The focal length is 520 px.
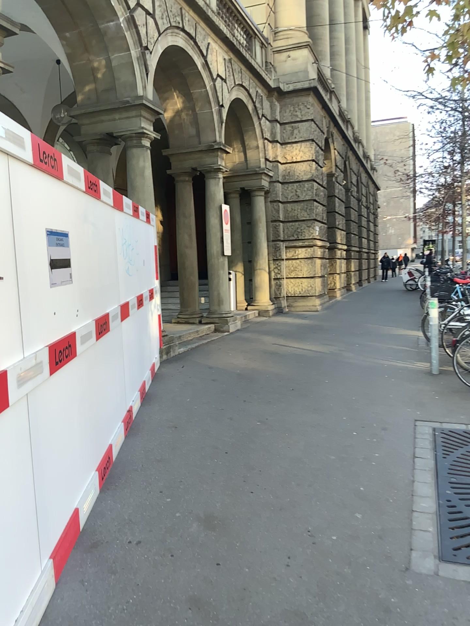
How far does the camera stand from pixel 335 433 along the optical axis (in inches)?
173

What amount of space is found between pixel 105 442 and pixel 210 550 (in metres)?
1.39

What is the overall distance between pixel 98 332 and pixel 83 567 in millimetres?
1554

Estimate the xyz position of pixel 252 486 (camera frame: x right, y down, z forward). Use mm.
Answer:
(120, 1198, 3463)

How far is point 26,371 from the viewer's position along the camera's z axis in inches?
88.0

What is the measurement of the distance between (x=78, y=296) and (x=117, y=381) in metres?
1.48

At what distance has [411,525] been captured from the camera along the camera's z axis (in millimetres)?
2941

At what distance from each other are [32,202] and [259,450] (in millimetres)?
2609

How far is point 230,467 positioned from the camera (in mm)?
3789

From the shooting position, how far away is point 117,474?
3.69m

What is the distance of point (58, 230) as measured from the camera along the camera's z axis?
2.76m

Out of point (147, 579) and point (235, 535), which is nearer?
point (147, 579)

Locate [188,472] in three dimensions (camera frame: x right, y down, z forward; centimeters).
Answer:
(-32, 118, 372)

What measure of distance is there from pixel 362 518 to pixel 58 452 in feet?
5.72

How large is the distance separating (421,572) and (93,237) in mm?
2775

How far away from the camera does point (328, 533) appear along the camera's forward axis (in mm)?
2875

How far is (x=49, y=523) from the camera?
2.47 m

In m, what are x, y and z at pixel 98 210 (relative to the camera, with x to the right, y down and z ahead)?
(-0.99, -0.70, 3.80)

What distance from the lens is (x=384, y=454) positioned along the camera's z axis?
3.93 meters
